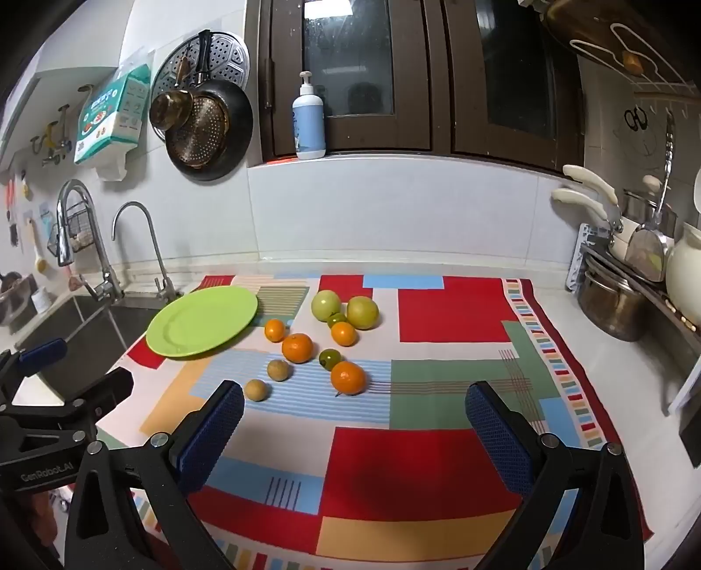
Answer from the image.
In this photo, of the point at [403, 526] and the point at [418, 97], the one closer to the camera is the point at [403, 526].
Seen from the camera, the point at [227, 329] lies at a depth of 404mm.
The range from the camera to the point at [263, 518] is 169mm.
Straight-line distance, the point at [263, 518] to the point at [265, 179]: 540mm.
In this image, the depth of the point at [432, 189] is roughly 458mm.
